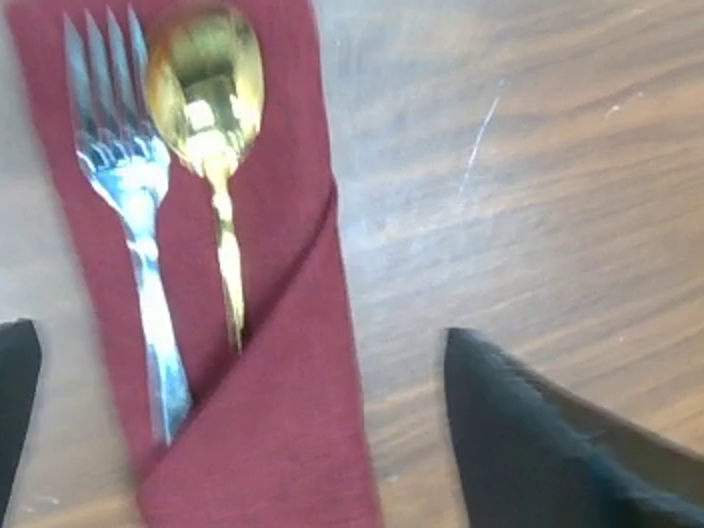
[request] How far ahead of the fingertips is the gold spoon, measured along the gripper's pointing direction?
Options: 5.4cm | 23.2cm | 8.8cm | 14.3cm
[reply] 14.3cm
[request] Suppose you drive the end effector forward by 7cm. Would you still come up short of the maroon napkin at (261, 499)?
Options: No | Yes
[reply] No
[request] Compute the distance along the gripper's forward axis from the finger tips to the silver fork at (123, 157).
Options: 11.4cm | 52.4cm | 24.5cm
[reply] 11.4cm
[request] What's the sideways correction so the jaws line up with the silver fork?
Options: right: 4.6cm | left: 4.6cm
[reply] left: 4.6cm
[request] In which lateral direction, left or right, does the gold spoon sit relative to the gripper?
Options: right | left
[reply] left
